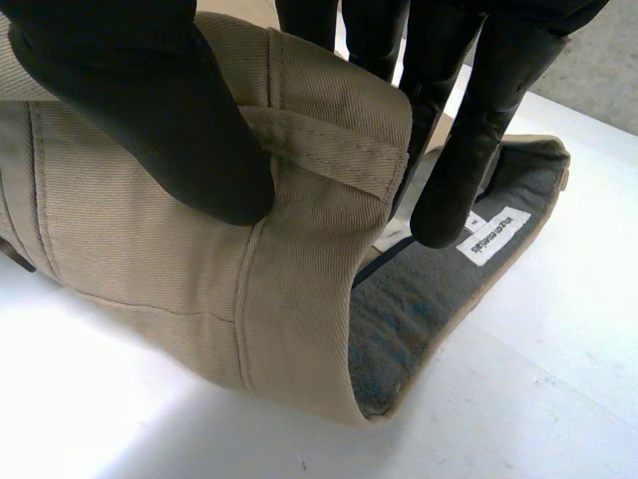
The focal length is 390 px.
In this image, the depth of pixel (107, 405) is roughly 4.9 in.
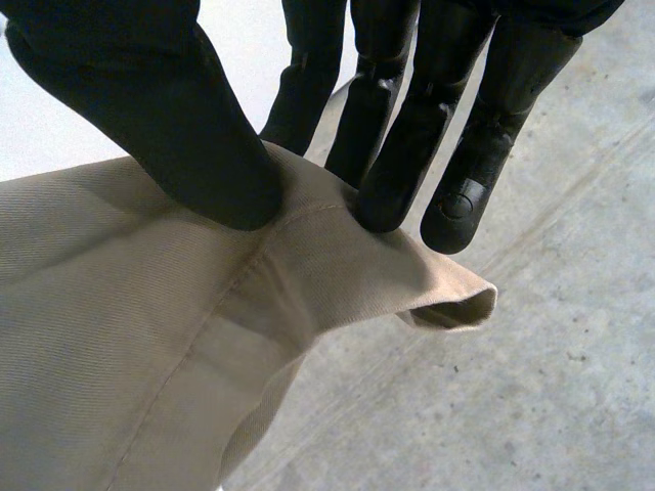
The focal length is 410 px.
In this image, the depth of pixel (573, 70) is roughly 30.3 in.
